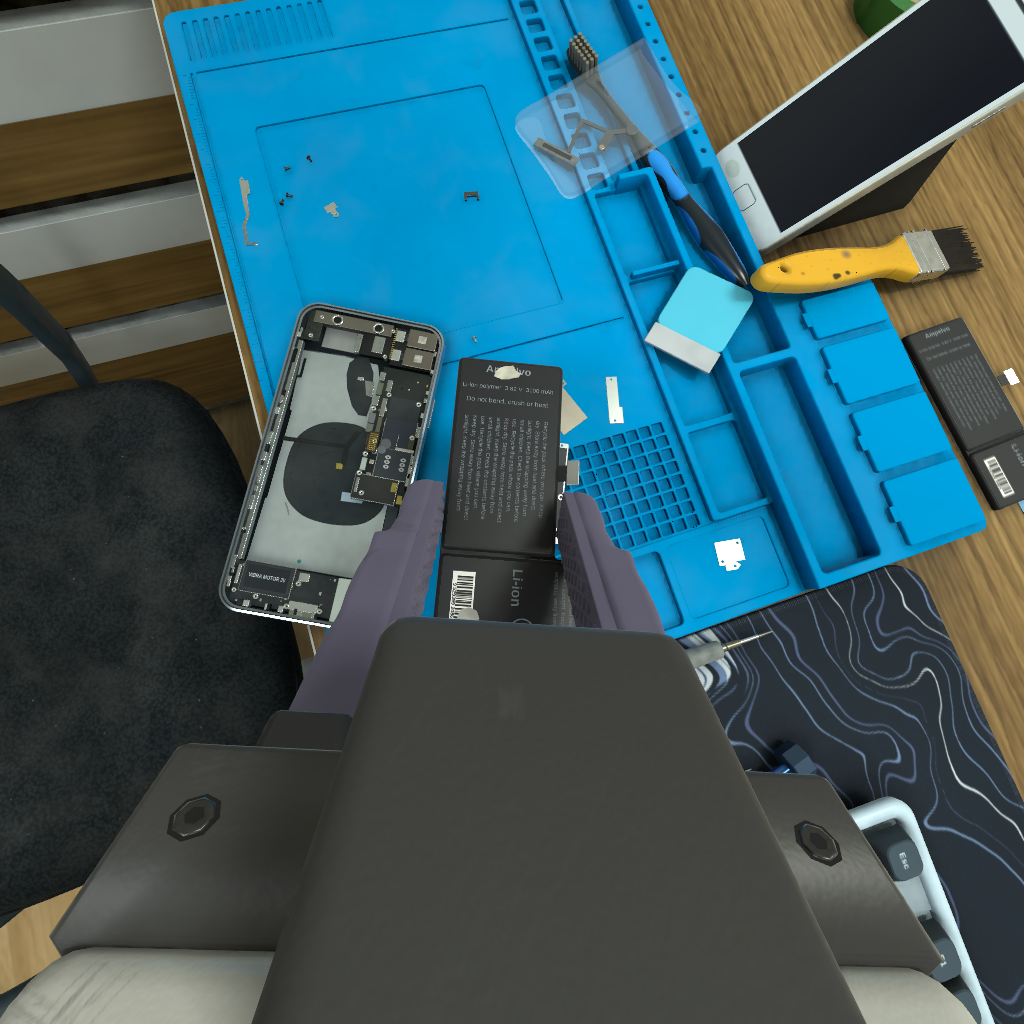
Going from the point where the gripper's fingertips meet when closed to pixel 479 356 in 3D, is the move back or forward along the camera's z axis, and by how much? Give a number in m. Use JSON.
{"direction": "forward", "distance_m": 0.090}

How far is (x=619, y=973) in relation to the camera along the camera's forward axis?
0.025m

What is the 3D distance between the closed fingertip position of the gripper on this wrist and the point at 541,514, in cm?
1.4

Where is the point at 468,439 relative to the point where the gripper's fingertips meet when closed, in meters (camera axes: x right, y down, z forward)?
(-0.012, -0.025, 0.008)

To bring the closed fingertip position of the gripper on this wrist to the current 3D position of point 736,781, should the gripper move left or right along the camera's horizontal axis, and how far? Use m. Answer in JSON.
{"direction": "right", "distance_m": 0.020}

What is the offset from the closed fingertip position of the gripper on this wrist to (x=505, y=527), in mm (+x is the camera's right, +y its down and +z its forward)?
(1, 7, 1)

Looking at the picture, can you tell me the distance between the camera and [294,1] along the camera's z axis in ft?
0.955

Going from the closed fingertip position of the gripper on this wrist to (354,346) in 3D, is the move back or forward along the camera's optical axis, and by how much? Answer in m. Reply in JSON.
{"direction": "forward", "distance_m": 0.083}

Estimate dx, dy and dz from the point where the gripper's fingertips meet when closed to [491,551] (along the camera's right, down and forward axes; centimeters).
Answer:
(-0.3, 1.5, 0.0)

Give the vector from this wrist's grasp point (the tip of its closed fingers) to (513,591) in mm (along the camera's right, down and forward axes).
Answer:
(4, 28, -4)

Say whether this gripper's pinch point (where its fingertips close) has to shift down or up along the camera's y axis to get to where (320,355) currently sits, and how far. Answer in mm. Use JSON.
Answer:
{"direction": "up", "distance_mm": 79}

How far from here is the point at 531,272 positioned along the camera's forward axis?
0.271m

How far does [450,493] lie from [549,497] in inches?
1.37

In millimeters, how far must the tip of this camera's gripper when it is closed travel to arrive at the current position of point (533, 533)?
14

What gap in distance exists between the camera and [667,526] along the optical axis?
25.2 cm

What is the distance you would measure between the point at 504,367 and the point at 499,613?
0.090m

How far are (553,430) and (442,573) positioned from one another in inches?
2.56

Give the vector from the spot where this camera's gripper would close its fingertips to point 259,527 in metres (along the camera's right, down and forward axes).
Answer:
(-0.116, 0.009, 0.064)

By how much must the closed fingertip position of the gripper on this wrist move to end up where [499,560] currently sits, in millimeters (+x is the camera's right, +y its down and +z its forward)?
(-1, 18, -2)

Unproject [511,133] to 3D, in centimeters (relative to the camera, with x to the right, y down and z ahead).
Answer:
(0.0, -21.9, 28.5)
